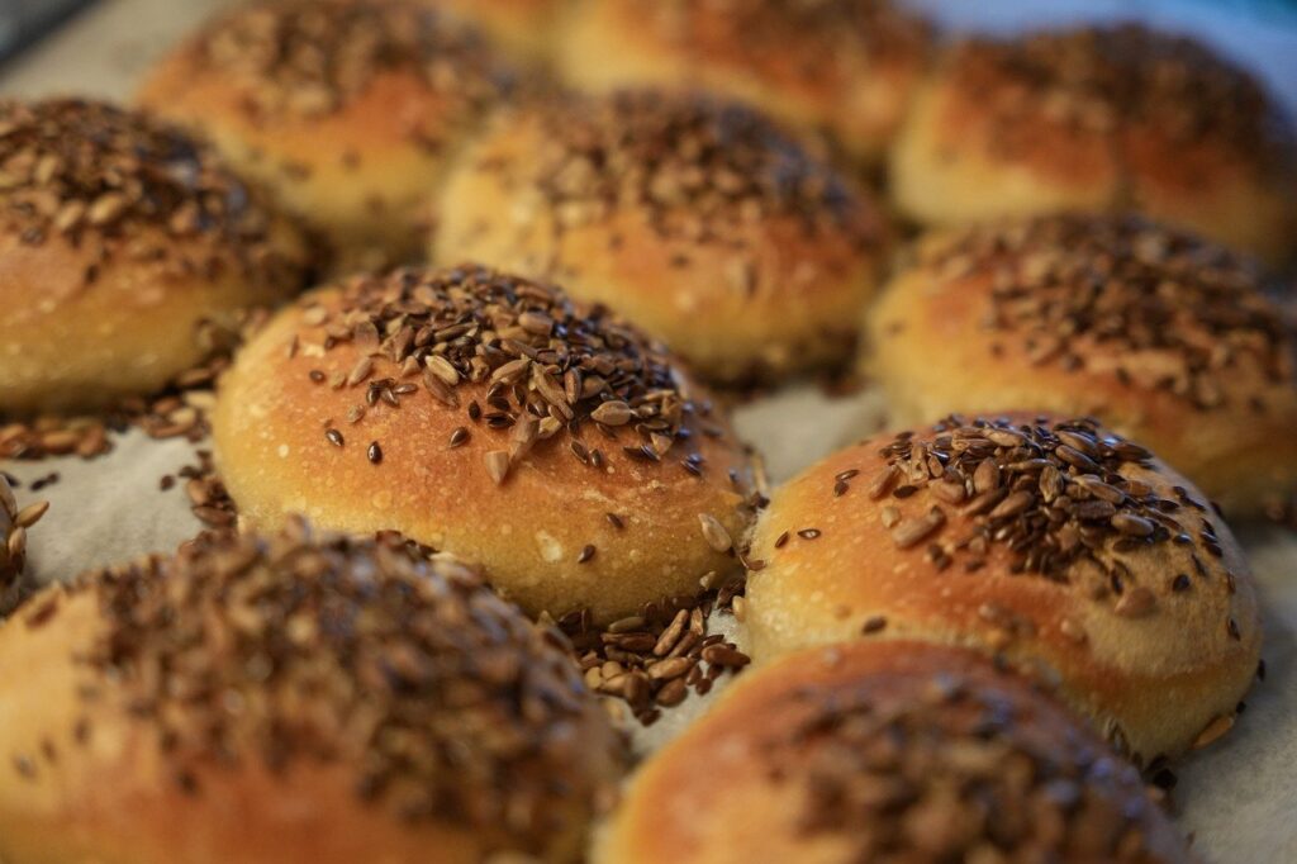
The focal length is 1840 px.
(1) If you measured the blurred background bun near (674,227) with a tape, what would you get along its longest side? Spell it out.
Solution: four inches
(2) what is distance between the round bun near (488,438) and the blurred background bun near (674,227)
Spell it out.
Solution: four inches
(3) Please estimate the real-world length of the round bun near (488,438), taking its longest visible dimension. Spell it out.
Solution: three inches
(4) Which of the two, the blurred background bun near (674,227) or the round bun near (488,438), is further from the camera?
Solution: the blurred background bun
